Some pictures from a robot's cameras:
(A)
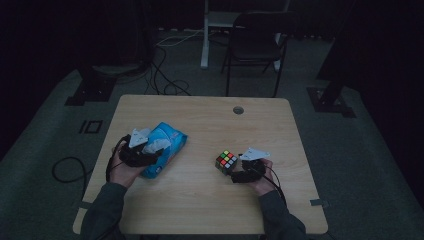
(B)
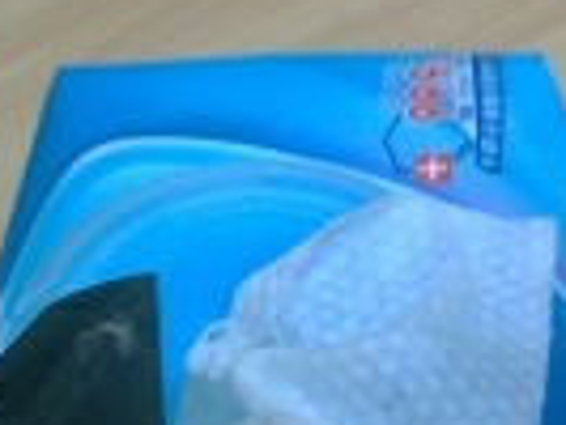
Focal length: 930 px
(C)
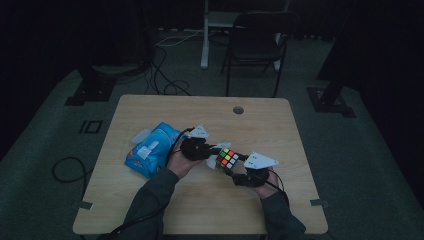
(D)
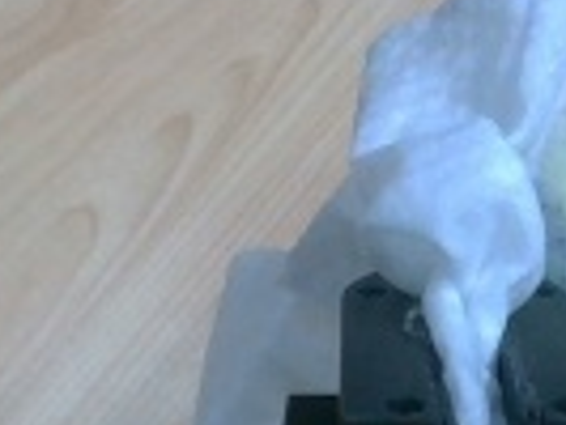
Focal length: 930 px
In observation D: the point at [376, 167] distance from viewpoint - 4.0 inches
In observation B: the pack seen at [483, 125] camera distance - 7.2 inches
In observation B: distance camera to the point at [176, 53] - 12.7 inches
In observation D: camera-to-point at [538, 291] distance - 4.0 inches
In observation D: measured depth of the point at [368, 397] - 3.2 inches
